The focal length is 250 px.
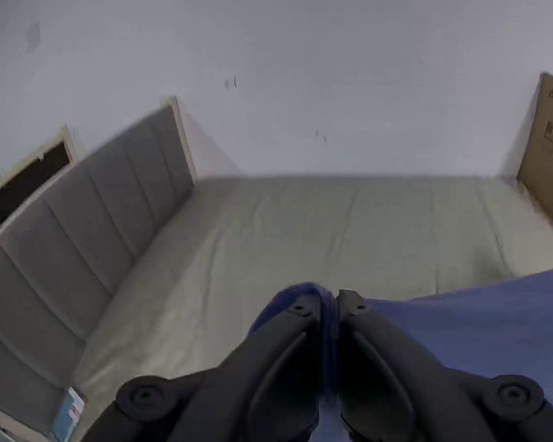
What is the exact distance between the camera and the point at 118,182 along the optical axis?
0.698 m

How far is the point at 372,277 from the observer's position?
598mm

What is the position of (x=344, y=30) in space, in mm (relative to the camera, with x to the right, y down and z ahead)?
(195, -621, 651)

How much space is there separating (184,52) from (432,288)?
3.732 feet

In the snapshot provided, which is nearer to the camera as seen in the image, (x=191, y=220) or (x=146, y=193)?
(x=146, y=193)

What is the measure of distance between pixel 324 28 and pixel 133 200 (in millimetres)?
840

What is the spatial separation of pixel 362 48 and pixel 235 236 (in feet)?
2.453

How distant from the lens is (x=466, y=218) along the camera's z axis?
0.673 m

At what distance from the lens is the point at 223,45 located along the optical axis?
77.3 centimetres

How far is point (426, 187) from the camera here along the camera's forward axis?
2.764 ft

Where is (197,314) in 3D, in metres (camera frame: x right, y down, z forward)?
(-0.203, 0.234, 0.602)

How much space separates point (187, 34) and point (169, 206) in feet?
2.160

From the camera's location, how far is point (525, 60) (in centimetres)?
48.5

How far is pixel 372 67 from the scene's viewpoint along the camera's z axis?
0.708 m

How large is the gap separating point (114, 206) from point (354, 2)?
979 mm

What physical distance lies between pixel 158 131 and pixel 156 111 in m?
0.092

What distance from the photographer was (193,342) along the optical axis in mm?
543

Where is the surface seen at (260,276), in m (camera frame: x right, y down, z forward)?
(-0.045, 0.146, 0.666)

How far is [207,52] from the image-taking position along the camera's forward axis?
0.799 m

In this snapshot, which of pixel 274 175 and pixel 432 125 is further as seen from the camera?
pixel 274 175
